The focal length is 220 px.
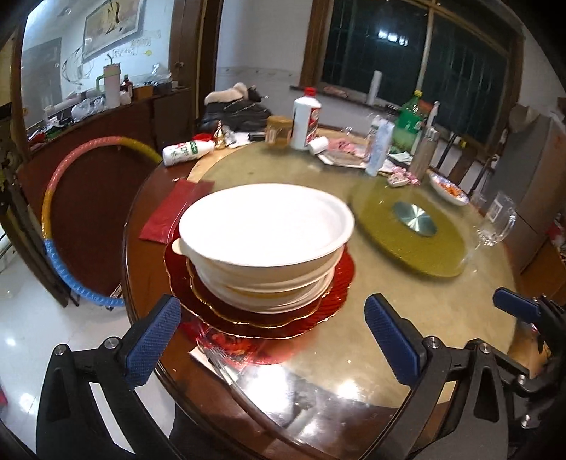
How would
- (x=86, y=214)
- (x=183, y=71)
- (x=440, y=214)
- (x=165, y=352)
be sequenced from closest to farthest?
(x=165, y=352)
(x=440, y=214)
(x=86, y=214)
(x=183, y=71)

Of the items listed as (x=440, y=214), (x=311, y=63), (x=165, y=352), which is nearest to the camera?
(x=165, y=352)

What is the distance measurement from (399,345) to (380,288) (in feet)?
0.871

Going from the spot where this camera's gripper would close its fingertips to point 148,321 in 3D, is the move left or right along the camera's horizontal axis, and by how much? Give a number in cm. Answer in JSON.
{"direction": "left", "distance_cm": 5.3}

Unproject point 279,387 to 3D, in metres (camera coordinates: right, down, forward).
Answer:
(0.007, 0.166, 0.189)

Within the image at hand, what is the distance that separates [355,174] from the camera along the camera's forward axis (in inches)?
22.69

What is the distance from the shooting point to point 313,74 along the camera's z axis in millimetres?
1413

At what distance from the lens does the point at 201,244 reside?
152 mm

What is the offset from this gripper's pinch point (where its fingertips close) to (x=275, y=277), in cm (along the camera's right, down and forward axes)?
(0.2, -0.5, 0.7)

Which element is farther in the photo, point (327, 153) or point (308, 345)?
point (327, 153)

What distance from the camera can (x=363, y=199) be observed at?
44.8 centimetres

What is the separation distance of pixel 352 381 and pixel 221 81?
7.171 ft

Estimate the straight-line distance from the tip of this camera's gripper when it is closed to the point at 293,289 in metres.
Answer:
0.027

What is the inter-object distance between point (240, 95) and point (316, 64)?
1234 millimetres

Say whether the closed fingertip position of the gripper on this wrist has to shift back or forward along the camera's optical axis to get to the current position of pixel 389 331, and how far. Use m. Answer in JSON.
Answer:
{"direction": "back", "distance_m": 0.053}

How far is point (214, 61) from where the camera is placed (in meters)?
1.314

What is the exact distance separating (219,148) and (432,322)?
2.188ft

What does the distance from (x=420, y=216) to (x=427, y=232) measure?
51 mm

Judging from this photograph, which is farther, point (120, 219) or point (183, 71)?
point (183, 71)

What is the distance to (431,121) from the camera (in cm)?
121.7

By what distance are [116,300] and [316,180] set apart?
3.289ft

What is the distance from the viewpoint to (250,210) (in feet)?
0.692

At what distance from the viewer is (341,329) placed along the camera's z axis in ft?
0.815

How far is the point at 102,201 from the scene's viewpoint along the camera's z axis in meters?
0.863

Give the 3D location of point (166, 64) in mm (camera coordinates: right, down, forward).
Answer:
(-788, -1241, 1113)

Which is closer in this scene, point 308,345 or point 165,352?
point 165,352

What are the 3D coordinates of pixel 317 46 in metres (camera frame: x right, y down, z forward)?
(0.353, -1.466, 1.232)
